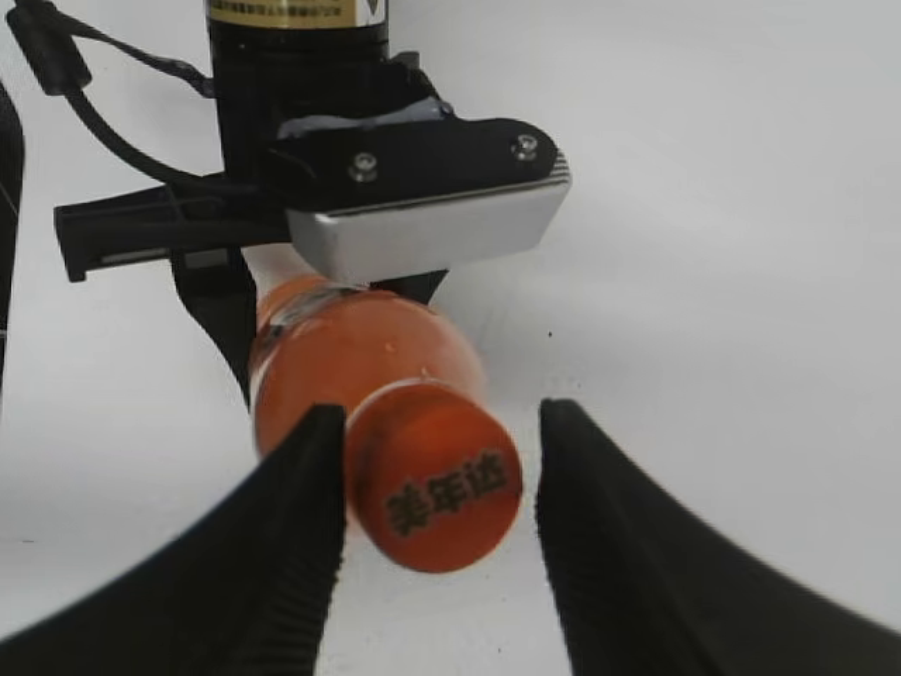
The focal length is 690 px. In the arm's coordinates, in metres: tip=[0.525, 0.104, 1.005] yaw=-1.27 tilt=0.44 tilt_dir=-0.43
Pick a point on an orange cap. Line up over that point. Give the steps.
Orange cap: at (438, 492)
Going straight down, the gripper lands at: (447, 457)
Gap right in the picture ≈ -0.003 m
Gap up in the picture ≈ -0.004 m
Picture right, in the arm's axes = (cos(yaw), sin(yaw)) = (cos(-1.27), sin(-1.27)) = (0.296, -0.955)
Picture up, in the arm's axes = (-sin(yaw), cos(yaw)) = (0.955, 0.296)
Move = gap right × picture right + gap up × picture up = -0.003 × (0.296, -0.955) + (-0.004) × (0.955, 0.296) = (-0.005, 0.002) m
New position = tip + move = (0.525, 0.104) + (-0.005, 0.002) = (0.520, 0.106) m
Distance to move = √((-0.005)² + 0.002²) = 0.005 m
Already lined up (within 0.02 m)? 0.005 < 0.02, so yes
